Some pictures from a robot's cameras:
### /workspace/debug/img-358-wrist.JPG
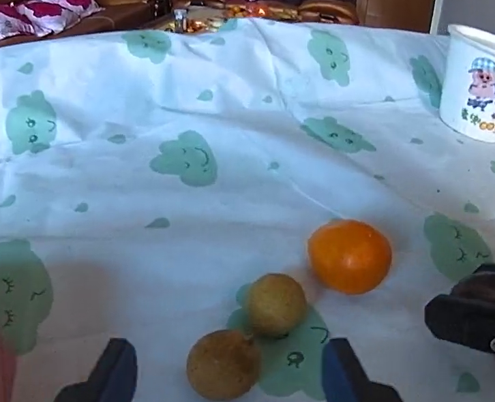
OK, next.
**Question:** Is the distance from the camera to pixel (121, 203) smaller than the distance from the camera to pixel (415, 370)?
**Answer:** No

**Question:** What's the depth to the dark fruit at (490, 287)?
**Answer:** 0.154 meters

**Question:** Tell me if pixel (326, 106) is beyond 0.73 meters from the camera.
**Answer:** No

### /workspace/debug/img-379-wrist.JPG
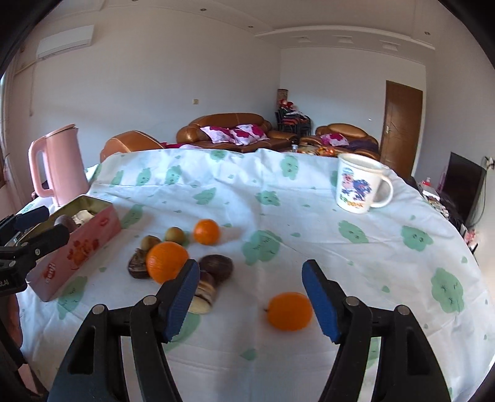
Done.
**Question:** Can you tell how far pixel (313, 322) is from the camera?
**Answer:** 0.148 meters

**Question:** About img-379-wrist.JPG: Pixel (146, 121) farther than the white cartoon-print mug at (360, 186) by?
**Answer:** 1.814 meters

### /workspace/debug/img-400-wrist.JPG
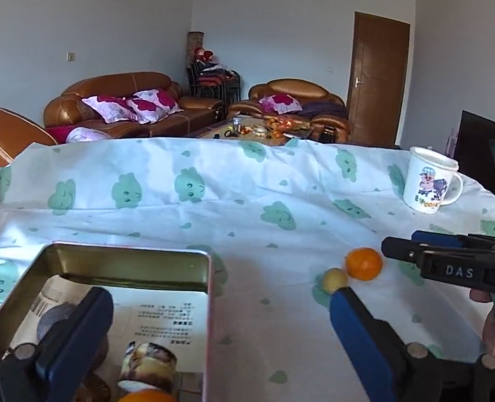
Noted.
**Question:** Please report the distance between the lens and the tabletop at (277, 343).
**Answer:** 0.206 meters

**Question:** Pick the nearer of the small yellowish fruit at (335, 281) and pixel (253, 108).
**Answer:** The small yellowish fruit at (335, 281)

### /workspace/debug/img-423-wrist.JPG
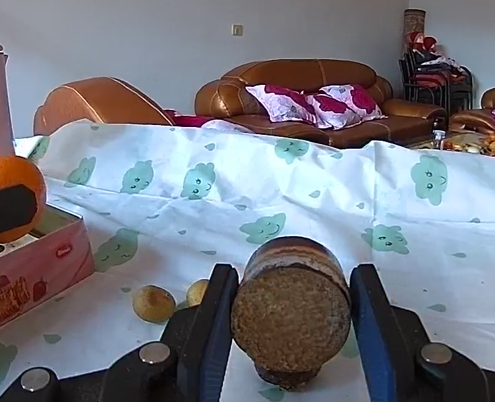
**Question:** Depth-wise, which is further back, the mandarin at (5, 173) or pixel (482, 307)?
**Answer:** Pixel (482, 307)

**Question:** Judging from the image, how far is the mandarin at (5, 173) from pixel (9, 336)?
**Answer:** 0.138 meters

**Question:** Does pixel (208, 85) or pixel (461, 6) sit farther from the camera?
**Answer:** Pixel (461, 6)

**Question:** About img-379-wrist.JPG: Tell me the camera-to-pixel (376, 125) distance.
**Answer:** 3.077 meters

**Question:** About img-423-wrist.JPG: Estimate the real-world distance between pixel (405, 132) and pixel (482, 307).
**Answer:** 2.997 meters

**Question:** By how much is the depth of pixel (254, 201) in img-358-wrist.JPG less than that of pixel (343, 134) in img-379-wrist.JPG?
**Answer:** 2.956 meters

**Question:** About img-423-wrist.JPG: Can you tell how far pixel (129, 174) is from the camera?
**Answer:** 0.545 meters

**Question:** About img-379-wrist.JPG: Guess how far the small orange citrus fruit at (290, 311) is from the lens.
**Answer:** 0.138 meters

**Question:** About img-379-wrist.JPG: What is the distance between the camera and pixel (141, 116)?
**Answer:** 2.019 meters

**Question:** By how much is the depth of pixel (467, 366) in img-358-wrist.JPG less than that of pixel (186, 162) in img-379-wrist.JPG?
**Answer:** 0.291 meters

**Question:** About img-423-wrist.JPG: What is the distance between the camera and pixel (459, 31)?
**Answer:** 3.837 meters

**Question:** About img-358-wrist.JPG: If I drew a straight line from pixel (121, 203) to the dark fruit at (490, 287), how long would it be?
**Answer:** 0.202 meters

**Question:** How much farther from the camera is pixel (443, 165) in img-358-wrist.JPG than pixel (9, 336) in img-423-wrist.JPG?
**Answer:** 0.067 meters

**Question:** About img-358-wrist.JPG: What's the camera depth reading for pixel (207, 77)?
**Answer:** 0.350 meters

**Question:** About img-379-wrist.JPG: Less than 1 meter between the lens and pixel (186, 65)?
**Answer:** No

